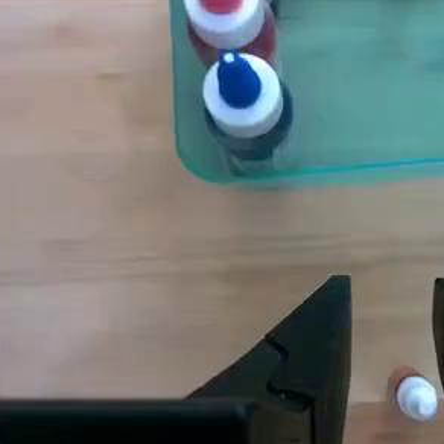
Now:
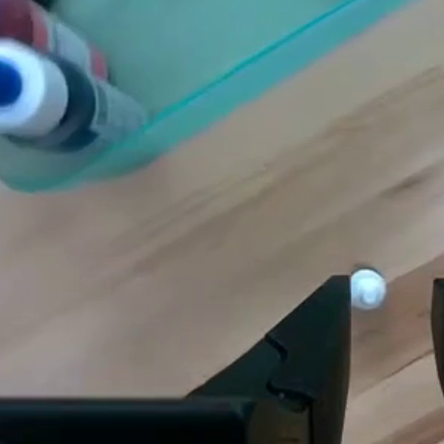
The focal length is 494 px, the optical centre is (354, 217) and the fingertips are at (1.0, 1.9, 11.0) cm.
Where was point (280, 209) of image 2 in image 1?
[367, 285]
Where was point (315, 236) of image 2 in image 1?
[385, 322]
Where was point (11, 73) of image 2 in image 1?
[256, 86]
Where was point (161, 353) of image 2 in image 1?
[196, 362]
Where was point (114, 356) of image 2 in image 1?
[152, 345]
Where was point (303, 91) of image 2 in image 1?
[435, 197]
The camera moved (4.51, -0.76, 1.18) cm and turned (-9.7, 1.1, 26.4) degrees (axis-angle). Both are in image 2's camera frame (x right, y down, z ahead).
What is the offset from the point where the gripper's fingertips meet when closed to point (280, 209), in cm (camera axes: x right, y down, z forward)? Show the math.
In image 1: (367, 285)
Lens distortion: small
Without the rotation = (367, 285) rotated by (9.7, -1.1, -26.4) degrees = (368, 193)
Shift in x = 368 - 280 = 88 px
Pixels from centre = 368 - 354 = 14 px
Depth = (focal length * move right - pixels from centre * move ahead) / shift = (494 * 4.51 - 14 * 1.18) / 88 = (2227.94 - 16.52) / 88 = 2211.42 / 88 = 25.1 cm
Right of the camera = (x - centre x) * depth / focal length = (280 - 354) * 25.1 / 494 = -3.8 cm
Down from the camera = (y - centre y) * depth / focal length = (209 - 217) * 25.1 / 494 = -0.4 cm
From the fingertips = (right, down, depth) - fingertips = (-3.8, -0.4, 25.1) - (1.0, 1.9, 11.0) = (-4.8, -2.3, 14.1) cm
Between the fingers? no
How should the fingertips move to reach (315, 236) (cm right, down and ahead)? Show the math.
In image 1: (385, 322)
Lens distortion: small
Without the rotation = (385, 322) rotated by (9.7, -1.1, -26.4) degrees = (399, 218)
Shift in x = 399 - 315 = 84 px
Pixels from centre = 399 - 354 = 45 px
Depth = (focal length * move right - pixels from centre * move ahead) / shift = (494 * 4.51 - 45 * 1.18) / 84 = (2227.94 - 53.1) / 84 = 2174.84 / 84 = 25.9 cm
Right of the camera = (x - centre x) * depth / focal length = (315 - 354) * 25.9 / 494 = -2.0 cm
Down from the camera = (y - centre y) * depth / focal length = (236 - 217) * 25.9 / 494 = 1.0 cm
From the fingertips = (right, down, depth) - fingertips = (-2.0, 1.0, 25.9) - (1.0, 1.9, 11.0) = (-3.0, -0.9, 14.9) cm
Between the fingers? no
